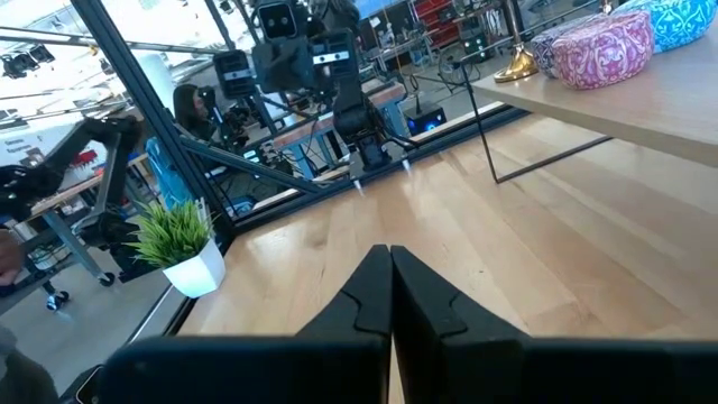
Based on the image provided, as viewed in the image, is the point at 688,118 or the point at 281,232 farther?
the point at 281,232

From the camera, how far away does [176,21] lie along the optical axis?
341.1 centimetres

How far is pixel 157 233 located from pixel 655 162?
0.663m

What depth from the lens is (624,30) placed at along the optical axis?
0.244m

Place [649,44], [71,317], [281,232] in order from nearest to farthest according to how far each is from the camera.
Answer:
[649,44] < [281,232] < [71,317]

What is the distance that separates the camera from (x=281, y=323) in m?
0.432

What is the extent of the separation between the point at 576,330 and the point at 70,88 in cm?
496.1

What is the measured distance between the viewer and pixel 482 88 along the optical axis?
1.424 ft

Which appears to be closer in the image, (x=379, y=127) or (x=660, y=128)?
(x=660, y=128)

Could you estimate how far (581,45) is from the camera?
25.6 cm

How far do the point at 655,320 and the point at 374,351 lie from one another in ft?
0.998

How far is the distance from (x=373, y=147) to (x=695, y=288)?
0.560 metres

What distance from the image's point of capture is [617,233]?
1.106ft

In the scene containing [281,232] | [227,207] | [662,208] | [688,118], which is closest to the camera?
[688,118]

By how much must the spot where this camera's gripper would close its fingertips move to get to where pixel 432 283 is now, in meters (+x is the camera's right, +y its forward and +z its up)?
(0.006, -0.030, 0.000)

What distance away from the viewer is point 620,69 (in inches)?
9.95

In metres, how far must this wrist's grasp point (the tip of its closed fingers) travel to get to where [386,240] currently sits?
0.399

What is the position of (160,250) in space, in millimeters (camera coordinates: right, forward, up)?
(-299, 553, -78)

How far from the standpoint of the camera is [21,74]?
11.872 ft

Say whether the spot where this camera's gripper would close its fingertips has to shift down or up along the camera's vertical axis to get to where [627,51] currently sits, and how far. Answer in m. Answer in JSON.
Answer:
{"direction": "up", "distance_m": 0.120}

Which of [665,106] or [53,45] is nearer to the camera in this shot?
[665,106]

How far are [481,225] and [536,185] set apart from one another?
9.8cm

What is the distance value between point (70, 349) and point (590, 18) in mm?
3677

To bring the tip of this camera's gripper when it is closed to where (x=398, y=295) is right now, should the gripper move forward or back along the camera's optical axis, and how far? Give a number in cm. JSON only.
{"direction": "back", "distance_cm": 2.3}

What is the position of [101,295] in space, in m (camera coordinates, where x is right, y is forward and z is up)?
(-2.561, 3.622, -0.960)

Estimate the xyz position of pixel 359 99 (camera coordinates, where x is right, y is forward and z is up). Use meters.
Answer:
(0.004, 0.709, 0.195)

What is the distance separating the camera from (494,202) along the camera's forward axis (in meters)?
0.477
